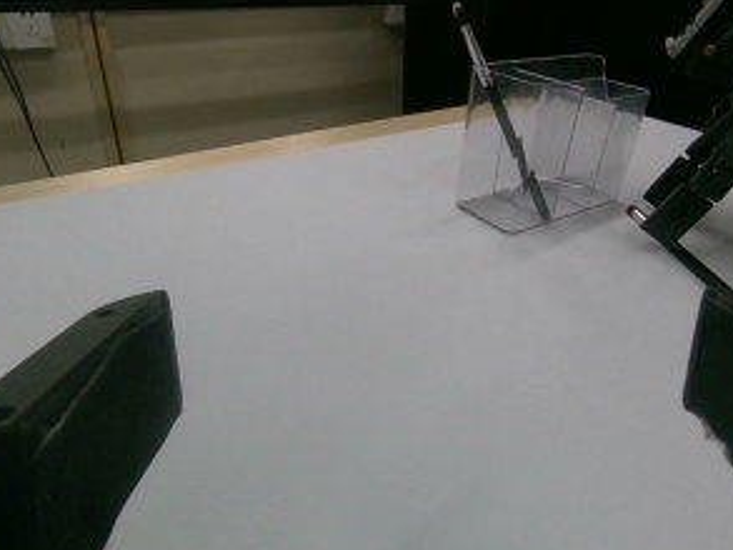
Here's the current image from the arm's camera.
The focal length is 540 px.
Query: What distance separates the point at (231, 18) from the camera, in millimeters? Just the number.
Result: 1457
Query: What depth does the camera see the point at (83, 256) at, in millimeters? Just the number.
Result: 321
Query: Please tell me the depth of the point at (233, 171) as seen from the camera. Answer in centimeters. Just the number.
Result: 44.4
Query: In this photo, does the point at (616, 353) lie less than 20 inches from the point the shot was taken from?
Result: yes
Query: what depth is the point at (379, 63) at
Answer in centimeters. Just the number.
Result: 181.8
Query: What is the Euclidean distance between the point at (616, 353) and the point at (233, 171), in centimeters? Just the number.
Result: 31.8
